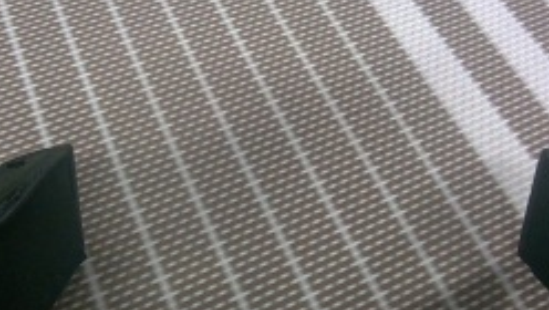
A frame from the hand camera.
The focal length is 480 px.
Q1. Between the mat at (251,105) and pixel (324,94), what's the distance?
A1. 1.8 centimetres.

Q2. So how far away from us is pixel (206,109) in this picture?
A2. 11.5 centimetres.

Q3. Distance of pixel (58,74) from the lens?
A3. 11.6 centimetres.

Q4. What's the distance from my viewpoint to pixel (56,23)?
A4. 12.2 centimetres.

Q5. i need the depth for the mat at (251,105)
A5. 11.6 centimetres.

